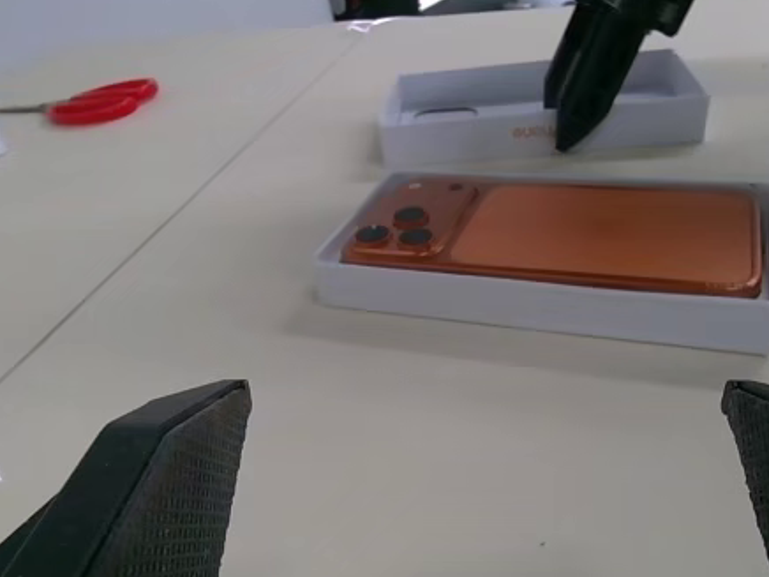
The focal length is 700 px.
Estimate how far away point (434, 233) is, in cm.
29.0
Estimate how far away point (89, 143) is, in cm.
52.4
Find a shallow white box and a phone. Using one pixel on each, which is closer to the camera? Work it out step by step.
Shallow white box: pixel (743, 325), depth ≈ 23.6 cm
Phone: pixel (515, 224), depth ≈ 29.1 cm
Comparison: 23.6 < 29.1
Answer: shallow white box
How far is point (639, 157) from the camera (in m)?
0.382
